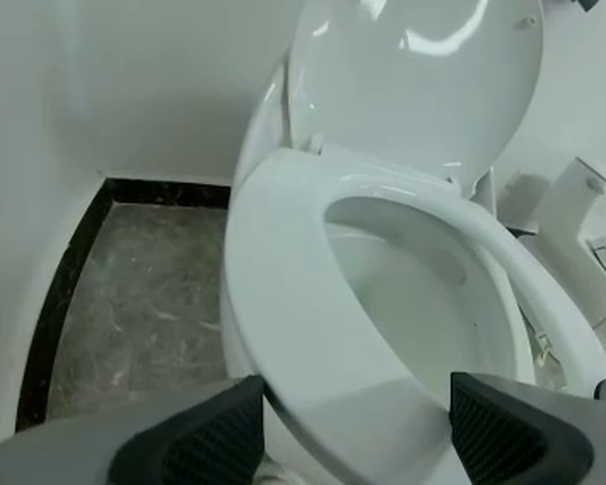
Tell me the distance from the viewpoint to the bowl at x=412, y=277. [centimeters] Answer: 42.2 centimeters.
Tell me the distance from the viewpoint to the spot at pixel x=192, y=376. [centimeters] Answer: 49.6 centimeters.
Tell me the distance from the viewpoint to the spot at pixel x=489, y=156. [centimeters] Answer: 34.5 centimeters.
